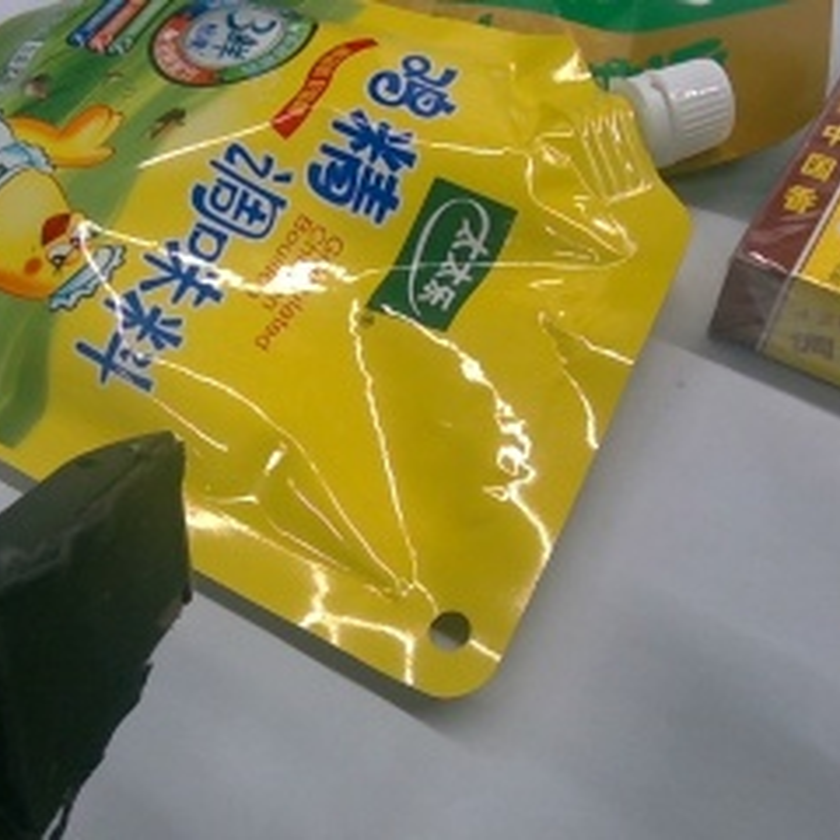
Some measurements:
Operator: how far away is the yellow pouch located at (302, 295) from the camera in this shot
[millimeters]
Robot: 155 millimeters
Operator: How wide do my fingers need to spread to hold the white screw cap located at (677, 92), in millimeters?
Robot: 20 millimeters
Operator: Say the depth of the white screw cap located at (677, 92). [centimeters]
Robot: 16.2 centimeters
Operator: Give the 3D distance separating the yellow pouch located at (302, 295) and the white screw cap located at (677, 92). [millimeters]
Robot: 91 millimeters
